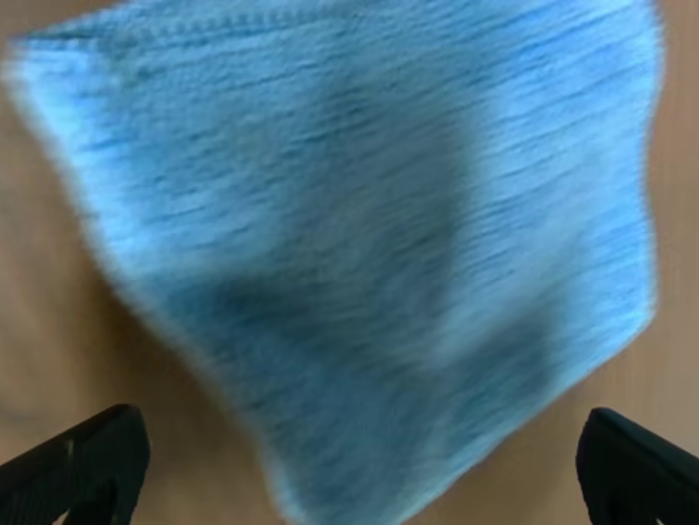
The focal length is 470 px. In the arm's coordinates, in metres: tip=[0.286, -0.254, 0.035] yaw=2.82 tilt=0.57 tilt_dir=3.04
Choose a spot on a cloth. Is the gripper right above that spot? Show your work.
Cloth: pixel (351, 166)
Going straight down, the gripper lands at: (309, 384)
Offset right in the picture ≈ 0.014 m
Offset up in the picture ≈ 0.049 m
Picture right, in the arm's axes = (cos(yaw), sin(yaw)) = (cos(2.82), sin(2.82)) = (-0.949, 0.316)
Picture up, in the arm's axes = (-sin(yaw), cos(yaw)) = (-0.316, -0.949)
Move = offset right · picture right + offset up · picture up = 0.014 · (-0.949, 0.316) + 0.049 · (-0.316, -0.949) = (-0.029, -0.042) m
Goal = tip + move = (0.286, -0.254) + (-0.029, -0.042) = (0.257, -0.296) m
Distance to move = √((-0.029)² + (-0.042)²) = 0.051 m
Lined up (within 0.02 m)? 0.051 ≥ 0.02, so no
